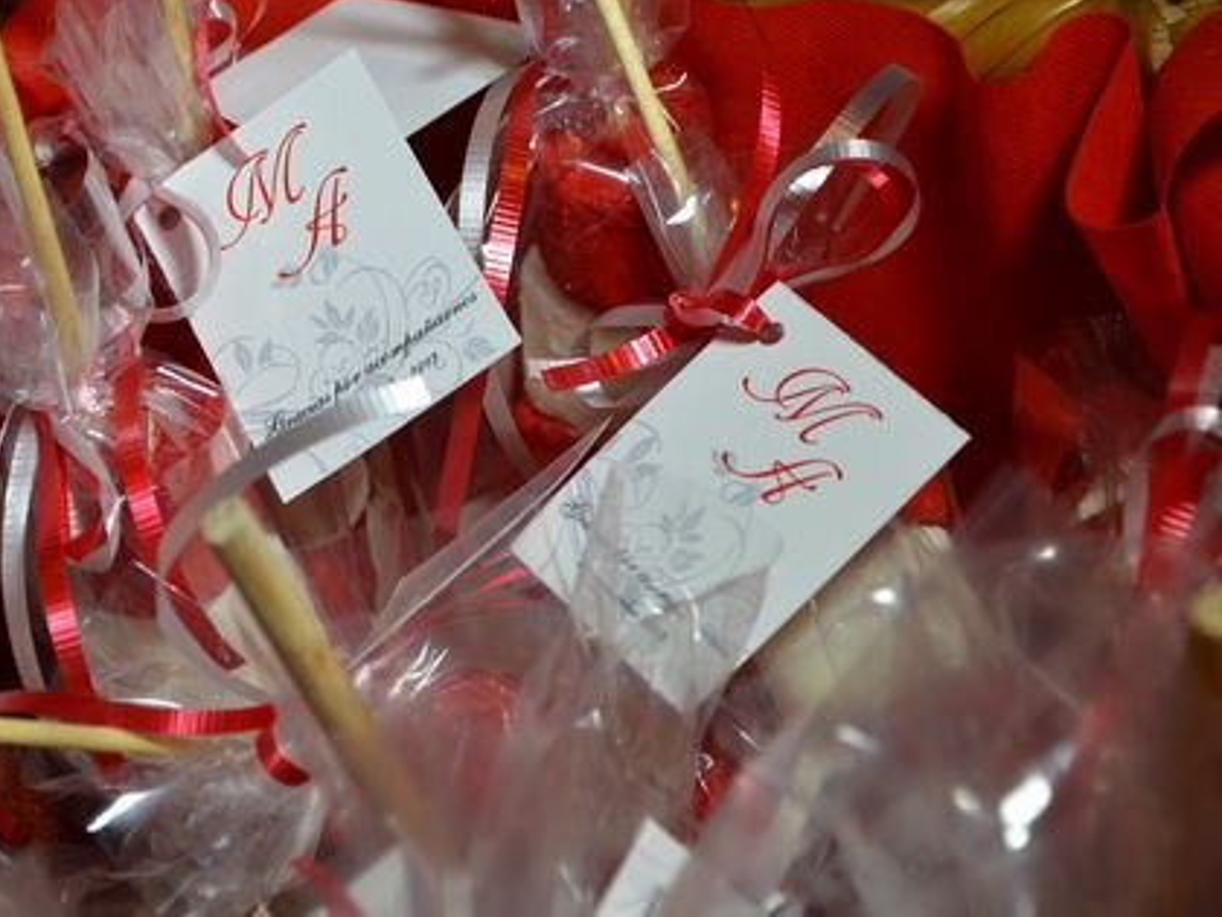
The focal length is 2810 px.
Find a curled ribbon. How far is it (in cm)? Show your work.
Pixel: (781, 237)
Endpoints: (551, 388), (917, 94)
Apparent size = √((917 − 551)² + (388 − 94)²) = 469 px
Real size ≈ 6.5 cm
Depth = focal length × real size / apparent size = 2810 × 6.5 / 469 = 38.9 cm
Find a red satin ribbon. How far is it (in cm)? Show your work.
Pixel: (498, 286)
Endpoints: (446, 537), (533, 65)
Apparent size = √((533 − 446)² + (537 − 65)²) = 480 px
Real size ≈ 6.7 cm
Depth = focal length × real size / apparent size = 2810 × 6.7 / 480 = 39.2 cm
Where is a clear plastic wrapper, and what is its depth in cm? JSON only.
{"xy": [606, 100], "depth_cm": 39.7}
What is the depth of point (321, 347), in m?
0.389
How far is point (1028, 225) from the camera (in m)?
0.397
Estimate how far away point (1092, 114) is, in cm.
38.8
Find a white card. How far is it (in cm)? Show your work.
Pixel: (749, 473)
Endpoints: (533, 572), (917, 397)
Apparent size = √((917 − 533)² + (572 − 397)²) = 422 px
Real size ≈ 5.6 cm
Depth = focal length × real size / apparent size = 2810 × 5.6 / 422 = 37.3 cm
